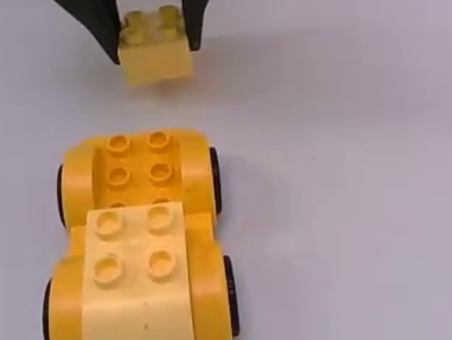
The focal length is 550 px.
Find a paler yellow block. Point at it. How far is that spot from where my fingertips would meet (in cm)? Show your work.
Where the fingertips would meet: pixel (230, 296), depth ≈ 9.5 cm
Paler yellow block: pixel (141, 319), depth ≈ 16.0 cm
Forward = object depth − fingertip depth = 16.0 − 9.5 = 6.5 cm
Right of the fingertips ≈ -2.6 cm
Down from the fingertips ≈ 3.1 cm
Total distance = √(forward² + right² + down²) = √(6.5² + (-2.6)² + 3.1²) = 7.7 cm
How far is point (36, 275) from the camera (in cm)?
20.7
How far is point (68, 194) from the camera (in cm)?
19.8
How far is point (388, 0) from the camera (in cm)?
32.1
